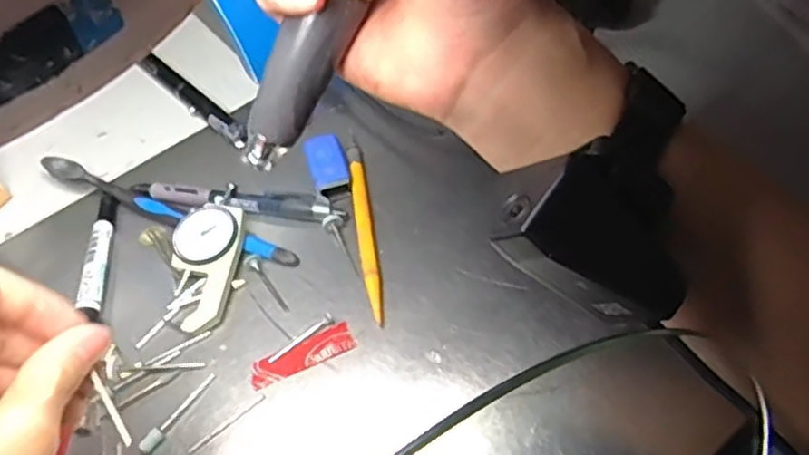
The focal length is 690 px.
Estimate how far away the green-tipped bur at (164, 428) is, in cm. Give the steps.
Edge pixels: (214, 374), (140, 453)
Physical span ≈ 5.5 cm
Apparent span = √((214 - 140)² + (453 - 374)²) = 108 px
Distance = focal length × physical span / apparent span = 690 × 5.5 / 108 = 35.1 cm
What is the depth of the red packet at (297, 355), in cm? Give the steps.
Edge pixels: (251, 378), (350, 331)
Physical span ≈ 5.8 cm
Apparent span = √((350 - 251)² + (378 - 331)²) = 110 px
Distance = focal length × physical span / apparent span = 690 × 5.8 / 110 = 36.4 cm
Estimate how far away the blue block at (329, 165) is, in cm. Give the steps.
Edge pixels: (317, 135), (337, 193)
Physical span ≈ 3.8 cm
Apparent span = √((337 - 317)² + (193 - 135)²) = 61 px
Distance = focal length × physical span / apparent span = 690 × 3.8 / 61 = 43.0 cm
